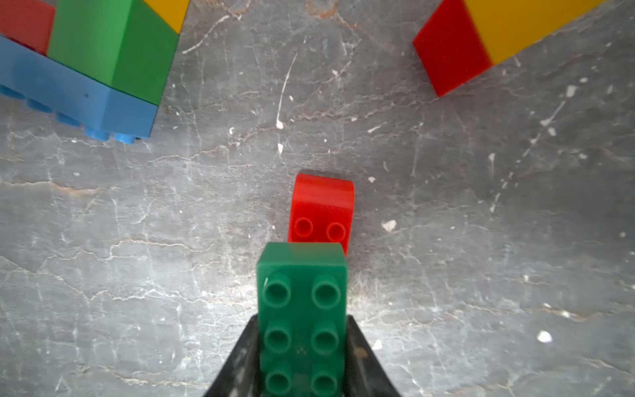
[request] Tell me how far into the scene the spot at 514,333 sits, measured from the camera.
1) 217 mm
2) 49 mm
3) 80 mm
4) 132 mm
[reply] 4
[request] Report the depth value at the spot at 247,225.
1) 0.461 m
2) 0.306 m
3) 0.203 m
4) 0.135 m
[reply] 4
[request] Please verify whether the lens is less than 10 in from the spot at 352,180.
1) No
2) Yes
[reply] 2
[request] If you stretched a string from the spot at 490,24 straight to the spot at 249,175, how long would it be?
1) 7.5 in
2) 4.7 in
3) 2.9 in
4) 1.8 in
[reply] 2
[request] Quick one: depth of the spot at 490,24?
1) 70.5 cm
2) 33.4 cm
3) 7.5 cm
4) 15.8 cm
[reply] 3
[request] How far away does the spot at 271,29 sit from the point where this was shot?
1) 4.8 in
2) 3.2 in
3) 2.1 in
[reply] 1
